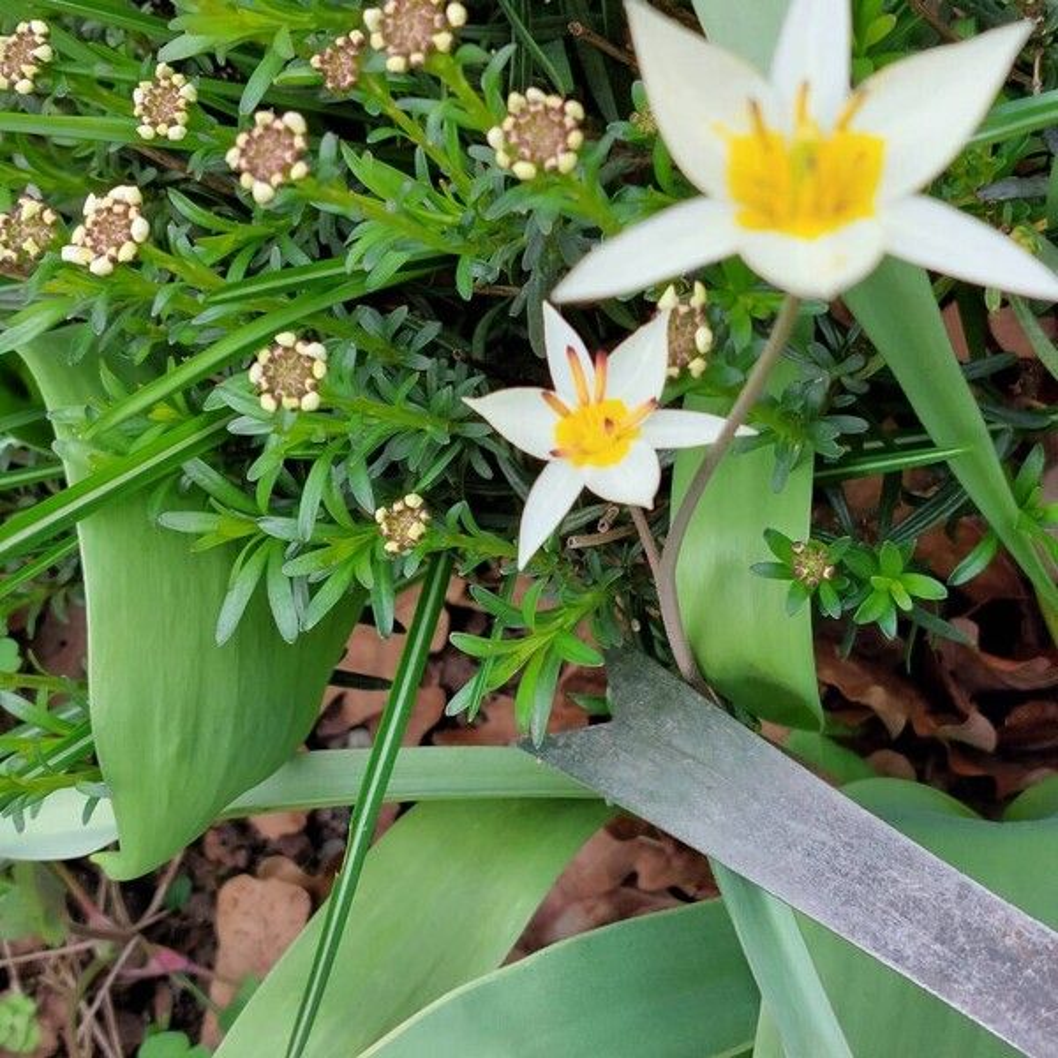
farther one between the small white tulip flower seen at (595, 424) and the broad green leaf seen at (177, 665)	broad green leaf
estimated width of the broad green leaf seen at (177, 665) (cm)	4.7
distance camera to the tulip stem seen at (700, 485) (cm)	24.4
